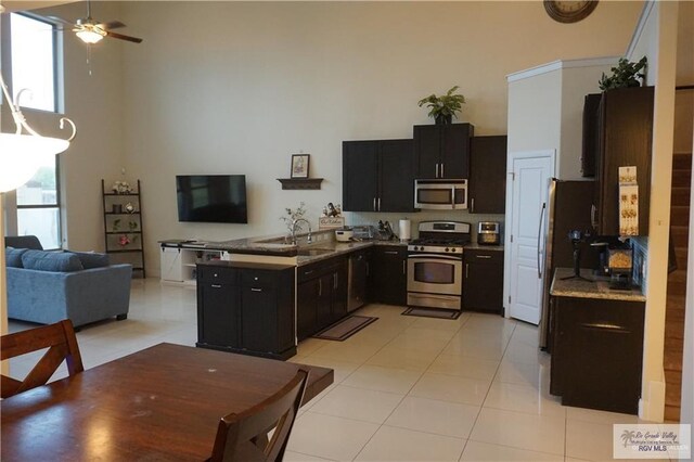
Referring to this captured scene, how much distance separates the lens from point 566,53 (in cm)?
680

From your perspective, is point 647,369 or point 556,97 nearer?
point 647,369

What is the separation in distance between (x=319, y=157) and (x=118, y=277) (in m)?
3.57

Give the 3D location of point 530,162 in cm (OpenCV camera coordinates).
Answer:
(221, -83, 618)

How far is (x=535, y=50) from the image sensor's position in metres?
6.98

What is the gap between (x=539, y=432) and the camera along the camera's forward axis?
11.4ft

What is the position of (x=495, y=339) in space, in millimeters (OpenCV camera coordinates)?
(1626, 1198, 5645)

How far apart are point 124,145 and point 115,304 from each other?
472 cm

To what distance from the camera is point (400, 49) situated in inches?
305

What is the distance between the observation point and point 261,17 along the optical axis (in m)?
8.73

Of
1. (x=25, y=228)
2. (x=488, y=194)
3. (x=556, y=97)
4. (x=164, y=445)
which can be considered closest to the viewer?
(x=164, y=445)

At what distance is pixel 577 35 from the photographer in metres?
6.72

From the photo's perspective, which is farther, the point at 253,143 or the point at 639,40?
the point at 253,143

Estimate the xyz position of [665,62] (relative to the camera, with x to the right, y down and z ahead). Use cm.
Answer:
(215, -114, 347)

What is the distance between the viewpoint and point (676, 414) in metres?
3.66

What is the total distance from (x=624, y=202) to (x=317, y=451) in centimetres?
268

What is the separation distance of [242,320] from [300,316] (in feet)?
2.02

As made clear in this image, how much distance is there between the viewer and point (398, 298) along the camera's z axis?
24.0ft

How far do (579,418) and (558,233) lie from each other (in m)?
2.11

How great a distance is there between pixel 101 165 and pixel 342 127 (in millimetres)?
4822

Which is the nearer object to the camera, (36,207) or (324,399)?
(324,399)

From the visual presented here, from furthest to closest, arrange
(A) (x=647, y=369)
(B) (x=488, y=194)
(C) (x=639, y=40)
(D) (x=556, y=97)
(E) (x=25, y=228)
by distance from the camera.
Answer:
(E) (x=25, y=228), (B) (x=488, y=194), (D) (x=556, y=97), (C) (x=639, y=40), (A) (x=647, y=369)

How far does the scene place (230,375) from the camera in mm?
2156
